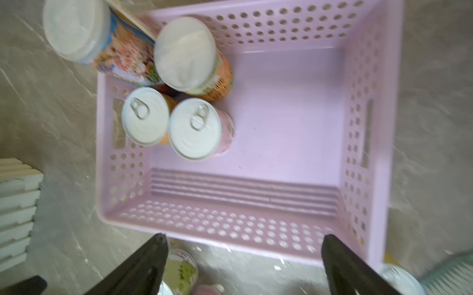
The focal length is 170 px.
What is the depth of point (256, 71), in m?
0.257
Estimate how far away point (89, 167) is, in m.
0.335
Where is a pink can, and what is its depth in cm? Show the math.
Location: (201, 125)
Opposite edges: (188, 159), (211, 105)
Apparent span = sqrt((211 - 188)^2 + (159 - 105)^2) = 59 px
Physical span ≈ 7.3 cm
Distance from the camera = focal length * physical span / apparent span = 170 * 7.3 / 59 = 21.0 cm
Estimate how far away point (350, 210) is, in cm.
20.0
